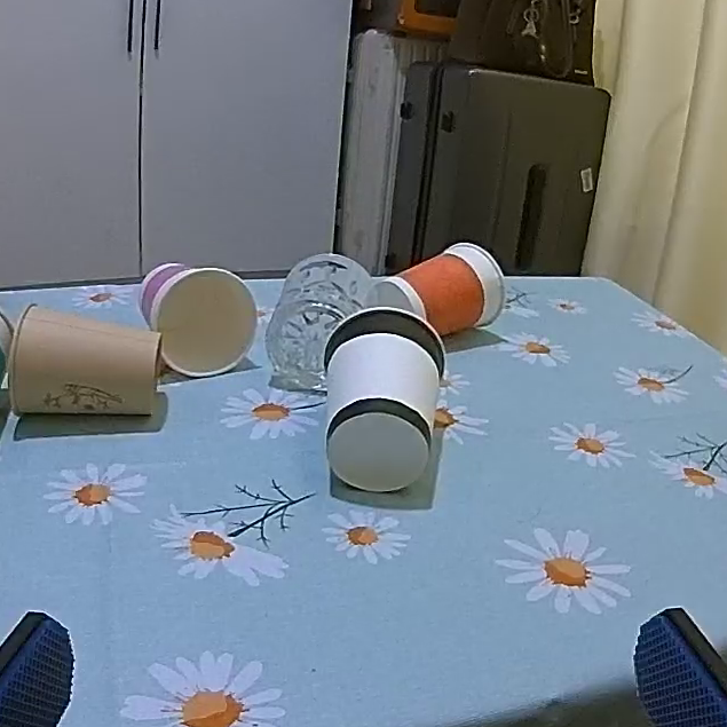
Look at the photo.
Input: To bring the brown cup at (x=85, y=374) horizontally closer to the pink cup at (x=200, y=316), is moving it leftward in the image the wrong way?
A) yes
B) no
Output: A
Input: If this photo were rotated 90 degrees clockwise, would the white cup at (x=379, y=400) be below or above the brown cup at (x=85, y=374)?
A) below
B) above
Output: A
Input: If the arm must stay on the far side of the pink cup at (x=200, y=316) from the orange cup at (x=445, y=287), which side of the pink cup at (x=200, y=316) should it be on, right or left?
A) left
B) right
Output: A
